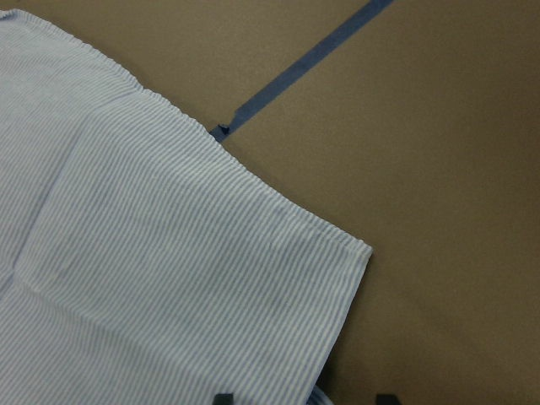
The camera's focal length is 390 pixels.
Query: please estimate depth for pixel column 490, row 297
Round it. Tell me briefly.
Result: Somewhere near 16 cm.
Query: Depth reading at pixel column 195, row 242? Round it. Tell me briefly.
Result: 19 cm or so.
Query: What's the distance from my viewpoint to pixel column 47, row 51? Round it. Tell me briefly.
Result: Looks like 25 cm.
Query: Am I right that pixel column 528, row 324 is closer to the camera than pixel column 170, row 160, or not?
Result: Yep
Query: More than 10 cm between the camera and pixel column 39, row 179?
Result: Yep
Query: What's the z-distance of pixel column 363, row 239 from the camera? Round it. Tell me briefly.
Result: Approximately 18 cm.
Query: Report the point-to-point distance between pixel column 170, row 160 and pixel column 528, row 324. Round it. Tell me briefly.
Result: Somewhere around 18 cm.
